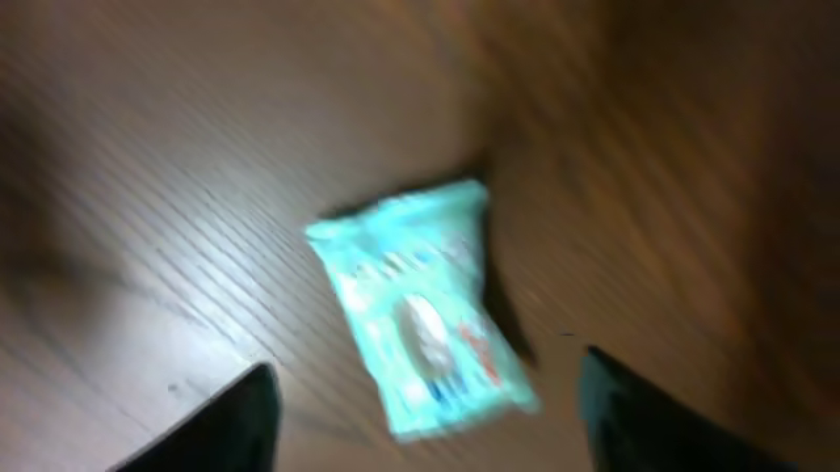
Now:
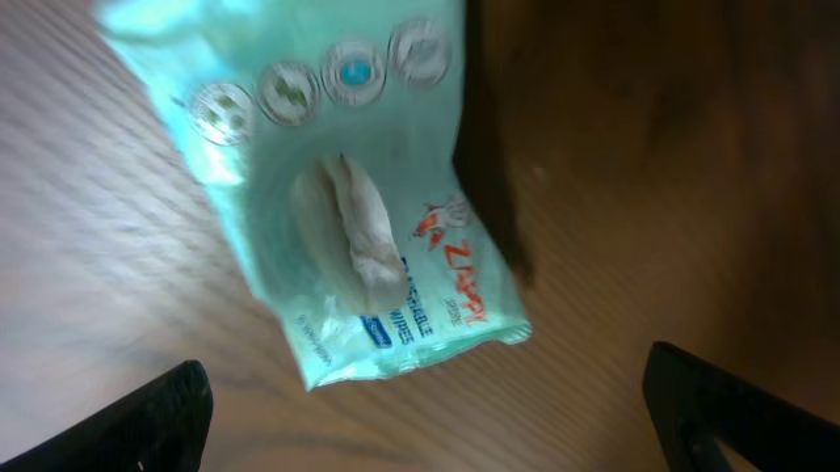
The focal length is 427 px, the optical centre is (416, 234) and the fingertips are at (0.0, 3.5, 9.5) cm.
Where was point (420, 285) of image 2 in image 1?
[460, 363]
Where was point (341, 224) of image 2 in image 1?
[415, 329]
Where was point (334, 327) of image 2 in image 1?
[411, 388]
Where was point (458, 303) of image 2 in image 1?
[481, 373]
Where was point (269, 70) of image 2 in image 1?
[382, 254]
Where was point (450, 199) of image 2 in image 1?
[472, 314]
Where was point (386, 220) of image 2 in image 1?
[439, 326]
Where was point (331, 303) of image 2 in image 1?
[410, 375]
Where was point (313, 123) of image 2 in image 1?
[401, 278]
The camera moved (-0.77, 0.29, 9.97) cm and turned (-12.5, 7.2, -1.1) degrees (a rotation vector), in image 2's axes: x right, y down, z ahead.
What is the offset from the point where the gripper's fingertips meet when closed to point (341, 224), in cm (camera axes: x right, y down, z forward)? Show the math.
Match in image 1: (415, 329)
Lens distortion: small
Corrected for the turn = (415, 329) rotated by (12.5, -7.2, 1.1) degrees = (361, 234)
Parallax in x = 361 - 341 = 20 px
Pixels from centre = 361 - 416 = -55 px
Depth = (focal length * move right - pixels from centre * move ahead) / parallax = (427 * (-0.77) - (-55) * 9.97) / 20 = (-328.79 - (-548.35)) / 20 = 219.56 / 20 = 11.0 cm
Right of the camera = (x - centre x) * depth / focal length = (341 - 416) * 11.0 / 427 = -1.9 cm
Down from the camera = (y - centre y) * depth / focal length = (224 - 234) * 11.0 / 427 = -0.3 cm
Offset = (right, down, depth) - fingertips = (-1.9, -0.3, 11.0) - (0.0, 3.5, 9.5) = (-1.9, -3.8, 1.5) cm
Between the fingers? no
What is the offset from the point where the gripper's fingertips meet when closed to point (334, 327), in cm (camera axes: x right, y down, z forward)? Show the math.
Match in image 1: (411, 388)
Lens distortion: small
Corrected for the turn = (411, 388) rotated by (12.5, -7.2, 1.1) degrees = (356, 289)
Parallax in y = 289 - 327 = -38 px
Pixels from centre = 289 - 234 = 55 px
Depth = (focal length * move down - pixels from centre * move ahead) / parallax = (427 * 0.29 - 55 * 9.97) / (-38) = (123.83 - 548.35) / (-38) = -424.52 / (-38) = 11.2 cm
Right of the camera = (x - centre x) * depth / focal length = (334 - 416) * 11.2 / 427 = -2.2 cm
Down from the camera = (y - centre y) * depth / focal length = (327 - 234) * 11.2 / 427 = 2.4 cm
Offset = (right, down, depth) - fingertips = (-2.2, 2.4, 11.2) - (0.0, 3.5, 9.5) = (-2.2, -1.1, 1.7) cm
Between the fingers? no
